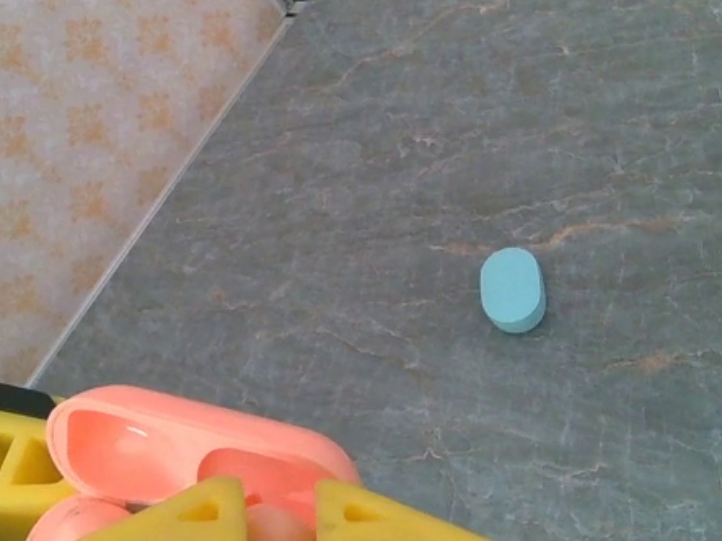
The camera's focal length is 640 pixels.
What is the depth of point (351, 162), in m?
0.62
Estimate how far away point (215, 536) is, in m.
0.07
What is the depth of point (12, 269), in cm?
74.9
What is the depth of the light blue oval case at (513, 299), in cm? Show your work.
True size: about 6.1 cm
Endpoints: (513, 248), (513, 333)
Size in the image = 333 - 248 = 85 px
Depth = focal length * true size / size in the image = 640 * 6.1 / 85 = 45.9 cm
